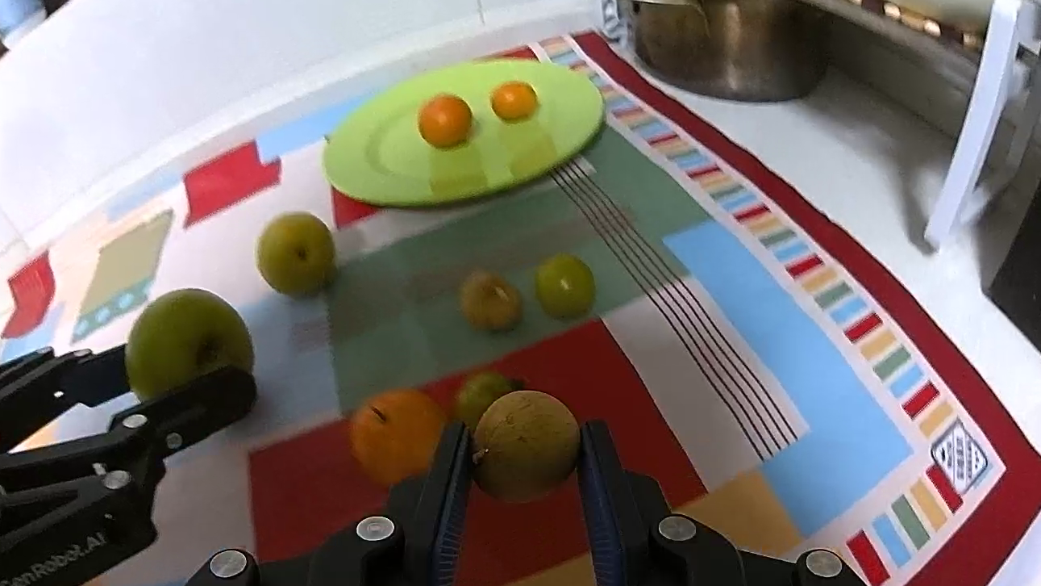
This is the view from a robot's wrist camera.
If this photo were cut into a left photo and a right photo, which one, left or right, would the steel pot at 720,38 mostly be missing from?
[a] right
[b] left
-> [b] left
Which image direction, right or left, takes a centred tool away from the steel pot at 720,38?
[a] right
[b] left
-> [b] left
